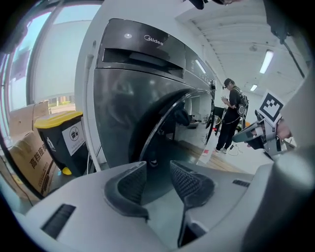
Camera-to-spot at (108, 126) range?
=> 12.7 centimetres
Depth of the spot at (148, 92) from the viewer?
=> 14.5 centimetres
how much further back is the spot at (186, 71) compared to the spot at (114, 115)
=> 4.9 centimetres
